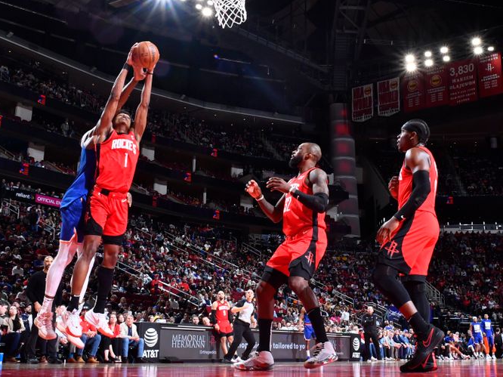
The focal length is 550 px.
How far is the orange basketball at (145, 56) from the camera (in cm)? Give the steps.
Endpoints: (131, 54), (159, 54)
Actual span ≈ 26.0 cm
Span in the image = 159 − 131 = 28 px
Distance from the camera = focal length × actual span / span in the image = 550 × 26.0 / 28 = 510.7 cm
